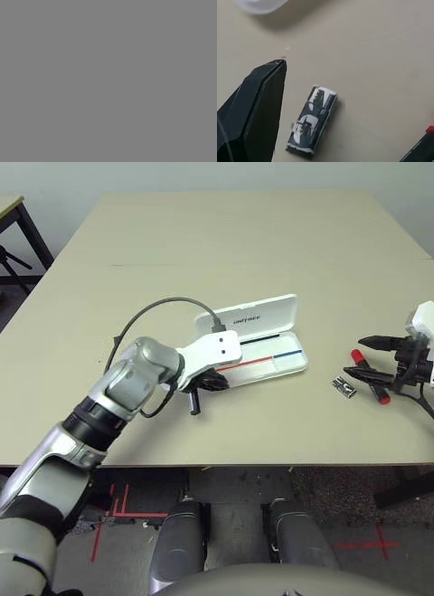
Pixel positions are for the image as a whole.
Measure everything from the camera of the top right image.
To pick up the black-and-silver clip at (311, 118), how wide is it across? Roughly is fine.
That'd be about 17 millimetres.
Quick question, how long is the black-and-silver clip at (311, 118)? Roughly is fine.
41 millimetres or so.
